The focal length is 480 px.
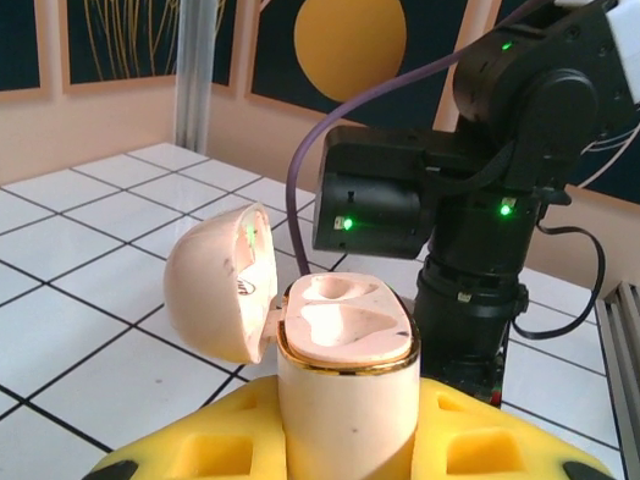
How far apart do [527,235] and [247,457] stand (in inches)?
9.17

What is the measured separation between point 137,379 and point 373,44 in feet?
1.835

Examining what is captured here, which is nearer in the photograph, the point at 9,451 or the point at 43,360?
the point at 9,451

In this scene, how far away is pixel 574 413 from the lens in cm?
40.9

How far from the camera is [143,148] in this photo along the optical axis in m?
0.787

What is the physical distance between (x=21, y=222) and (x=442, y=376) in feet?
1.546

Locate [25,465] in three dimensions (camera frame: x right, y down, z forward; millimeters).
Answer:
(-174, 133, 289)

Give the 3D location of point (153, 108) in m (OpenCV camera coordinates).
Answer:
(-0.269, -0.213, 0.783)

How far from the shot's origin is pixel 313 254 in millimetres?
575

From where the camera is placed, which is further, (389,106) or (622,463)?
(389,106)

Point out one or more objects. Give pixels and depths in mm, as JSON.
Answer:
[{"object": "pale pink charging case", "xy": [348, 426], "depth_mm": 65}, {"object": "lid", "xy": [220, 283], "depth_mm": 67}]

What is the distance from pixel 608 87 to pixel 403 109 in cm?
51.6

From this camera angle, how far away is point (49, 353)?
1.207ft

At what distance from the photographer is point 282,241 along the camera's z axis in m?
0.592

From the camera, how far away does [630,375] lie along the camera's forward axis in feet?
1.587

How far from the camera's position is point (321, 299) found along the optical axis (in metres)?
0.085

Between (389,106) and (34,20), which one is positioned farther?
(389,106)

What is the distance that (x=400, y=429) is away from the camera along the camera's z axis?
0.222 ft
